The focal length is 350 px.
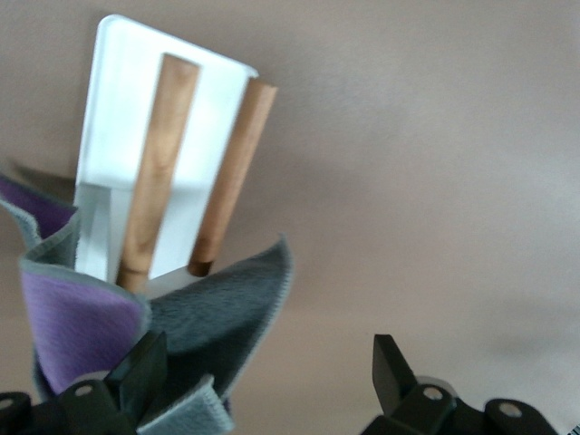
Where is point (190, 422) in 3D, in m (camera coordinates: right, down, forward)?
(-0.043, 0.084, 0.145)

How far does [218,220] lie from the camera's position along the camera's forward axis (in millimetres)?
201

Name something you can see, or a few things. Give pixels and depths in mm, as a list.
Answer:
- rack (123, 136): 256 mm
- towel (217, 322): 210 mm

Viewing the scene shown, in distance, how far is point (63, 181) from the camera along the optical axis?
25.8 cm

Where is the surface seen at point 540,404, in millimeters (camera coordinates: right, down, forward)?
(698, 517, 983)

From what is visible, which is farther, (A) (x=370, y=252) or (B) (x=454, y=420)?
(A) (x=370, y=252)

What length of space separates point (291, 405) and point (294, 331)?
159mm

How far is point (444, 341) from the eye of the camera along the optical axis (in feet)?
1.928

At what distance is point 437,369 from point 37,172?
0.661 meters

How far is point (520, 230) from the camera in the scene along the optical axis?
50.4 centimetres

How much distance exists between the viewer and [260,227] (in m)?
0.342

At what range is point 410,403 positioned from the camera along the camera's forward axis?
4.00 inches

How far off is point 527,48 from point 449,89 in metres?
0.096

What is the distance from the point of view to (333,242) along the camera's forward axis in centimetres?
38.5

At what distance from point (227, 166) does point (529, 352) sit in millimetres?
853

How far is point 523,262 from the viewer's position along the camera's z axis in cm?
55.2

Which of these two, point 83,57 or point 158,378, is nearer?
point 158,378
